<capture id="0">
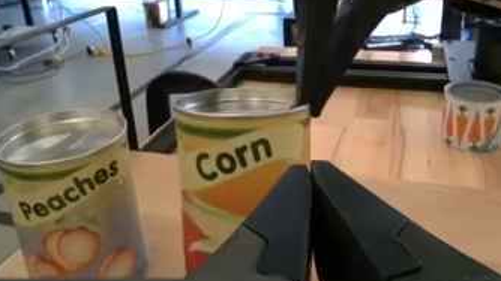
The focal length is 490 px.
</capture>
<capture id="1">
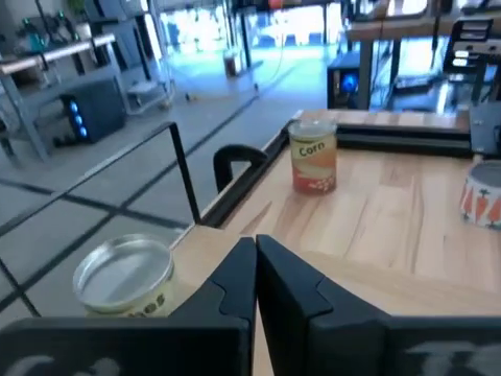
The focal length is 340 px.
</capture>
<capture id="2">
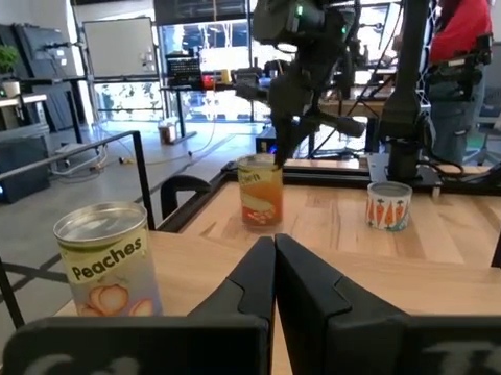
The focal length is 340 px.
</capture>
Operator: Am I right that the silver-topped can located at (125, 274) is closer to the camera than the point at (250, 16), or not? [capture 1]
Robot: Yes.
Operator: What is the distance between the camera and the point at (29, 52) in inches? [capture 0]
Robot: About 140.8 inches.
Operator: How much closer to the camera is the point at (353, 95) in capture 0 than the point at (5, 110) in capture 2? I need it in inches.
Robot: 102.5 inches.
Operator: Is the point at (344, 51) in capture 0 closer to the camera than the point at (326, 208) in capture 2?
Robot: Yes.
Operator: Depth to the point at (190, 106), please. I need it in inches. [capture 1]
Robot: About 144.0 inches.
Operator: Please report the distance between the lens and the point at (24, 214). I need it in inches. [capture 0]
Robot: About 9.8 inches.
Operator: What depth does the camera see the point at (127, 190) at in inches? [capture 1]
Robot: About 90.9 inches.
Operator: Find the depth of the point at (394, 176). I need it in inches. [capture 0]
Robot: About 18.7 inches.
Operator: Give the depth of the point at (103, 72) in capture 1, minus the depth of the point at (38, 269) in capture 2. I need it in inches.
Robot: 52.8 inches.
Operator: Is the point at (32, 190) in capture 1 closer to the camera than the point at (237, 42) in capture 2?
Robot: Yes.
